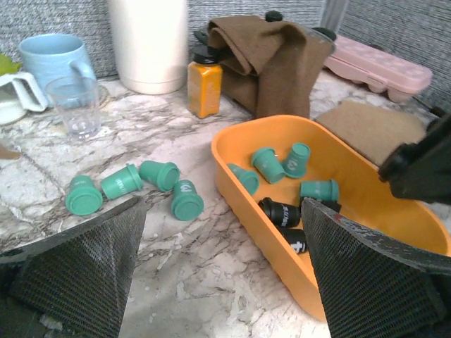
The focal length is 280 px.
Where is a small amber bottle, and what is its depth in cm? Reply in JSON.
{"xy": [204, 70], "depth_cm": 41.4}
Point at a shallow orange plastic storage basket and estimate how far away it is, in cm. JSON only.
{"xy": [367, 200], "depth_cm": 32.8}
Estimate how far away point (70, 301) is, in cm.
7.9
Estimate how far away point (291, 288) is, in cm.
25.1
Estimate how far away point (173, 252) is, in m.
0.28
